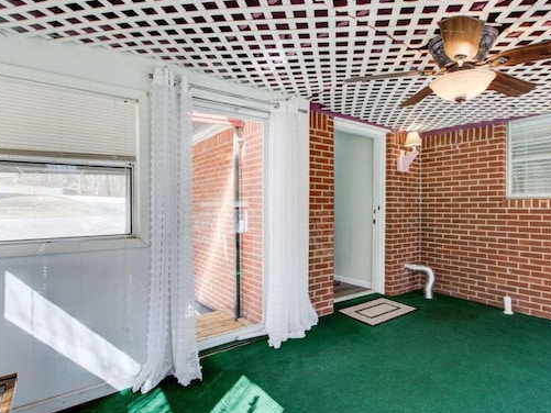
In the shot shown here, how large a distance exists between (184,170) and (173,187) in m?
0.14

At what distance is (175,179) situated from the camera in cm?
227

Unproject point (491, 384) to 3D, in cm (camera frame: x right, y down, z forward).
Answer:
(148, 122, 216)

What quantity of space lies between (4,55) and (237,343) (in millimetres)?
2586

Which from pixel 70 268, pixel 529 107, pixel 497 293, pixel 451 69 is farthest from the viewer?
pixel 497 293

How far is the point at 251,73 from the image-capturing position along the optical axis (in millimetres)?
2432

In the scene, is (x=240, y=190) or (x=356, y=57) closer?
(x=356, y=57)

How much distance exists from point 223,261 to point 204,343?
84 cm

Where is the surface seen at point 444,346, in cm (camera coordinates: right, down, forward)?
(146, 121, 273)

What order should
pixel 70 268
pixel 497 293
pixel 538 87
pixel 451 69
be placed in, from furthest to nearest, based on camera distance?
pixel 497 293, pixel 538 87, pixel 70 268, pixel 451 69

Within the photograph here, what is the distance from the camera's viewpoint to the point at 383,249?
414 centimetres

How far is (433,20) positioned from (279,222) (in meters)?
1.83

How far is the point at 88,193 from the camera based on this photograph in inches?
84.4

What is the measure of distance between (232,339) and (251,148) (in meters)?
1.78

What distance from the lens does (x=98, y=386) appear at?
2.11 meters

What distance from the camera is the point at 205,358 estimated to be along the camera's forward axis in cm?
257

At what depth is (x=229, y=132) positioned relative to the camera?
3.23 m

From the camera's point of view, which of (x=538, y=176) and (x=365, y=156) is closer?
(x=538, y=176)

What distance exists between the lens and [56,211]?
206cm

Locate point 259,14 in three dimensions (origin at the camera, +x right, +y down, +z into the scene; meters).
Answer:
(-0.08, -1.00, 1.65)

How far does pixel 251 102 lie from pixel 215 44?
0.81 m

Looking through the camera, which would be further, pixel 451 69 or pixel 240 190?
pixel 240 190

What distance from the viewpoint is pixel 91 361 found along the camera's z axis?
210 cm
